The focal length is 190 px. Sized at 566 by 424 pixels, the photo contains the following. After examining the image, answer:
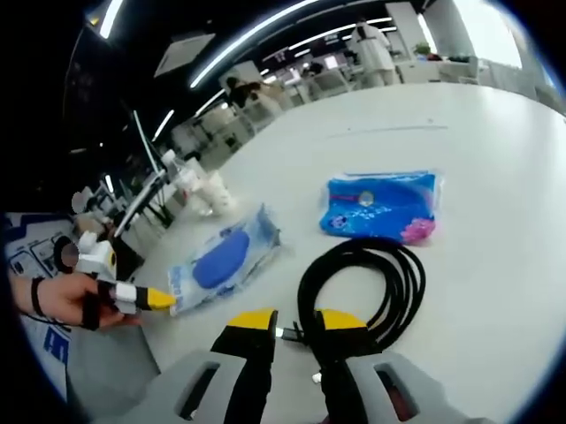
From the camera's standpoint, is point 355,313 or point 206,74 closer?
point 355,313

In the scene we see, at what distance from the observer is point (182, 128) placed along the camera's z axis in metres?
3.502

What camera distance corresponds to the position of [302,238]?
22.3 centimetres

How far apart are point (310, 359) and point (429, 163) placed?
10.96 inches

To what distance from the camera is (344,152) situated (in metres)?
0.327

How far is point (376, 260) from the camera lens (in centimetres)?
15.2

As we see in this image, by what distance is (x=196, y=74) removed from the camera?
2.836m

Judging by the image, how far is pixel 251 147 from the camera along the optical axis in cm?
69.3

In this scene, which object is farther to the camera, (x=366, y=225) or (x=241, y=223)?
(x=241, y=223)

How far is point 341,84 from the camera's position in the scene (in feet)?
6.359

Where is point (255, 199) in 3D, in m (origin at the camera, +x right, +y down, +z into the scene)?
(-0.068, -0.039, 0.352)

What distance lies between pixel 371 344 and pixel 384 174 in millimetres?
228

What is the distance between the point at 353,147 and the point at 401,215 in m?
0.204

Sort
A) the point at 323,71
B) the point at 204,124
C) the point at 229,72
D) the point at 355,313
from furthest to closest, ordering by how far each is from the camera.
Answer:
the point at 204,124 → the point at 229,72 → the point at 323,71 → the point at 355,313

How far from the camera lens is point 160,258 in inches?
15.57

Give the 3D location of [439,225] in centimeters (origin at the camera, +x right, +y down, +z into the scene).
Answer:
(14.9, 0.6, 14.5)

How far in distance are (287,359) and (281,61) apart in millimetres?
3724

